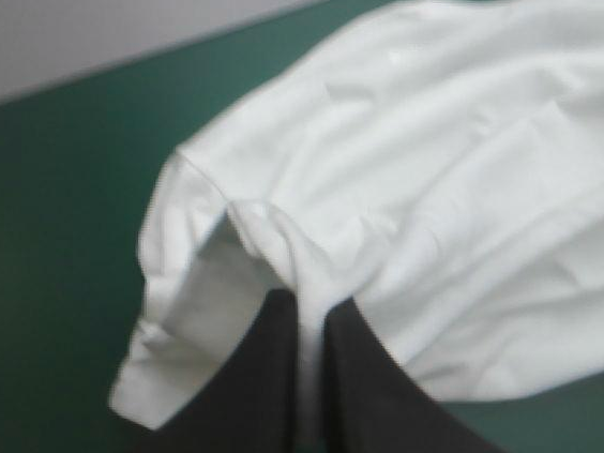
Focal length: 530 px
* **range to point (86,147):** 34.8 cm
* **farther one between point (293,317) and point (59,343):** point (59,343)
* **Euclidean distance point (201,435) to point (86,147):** 31.8 cm
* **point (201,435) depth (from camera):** 6.7 cm
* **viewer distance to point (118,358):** 30.2 cm
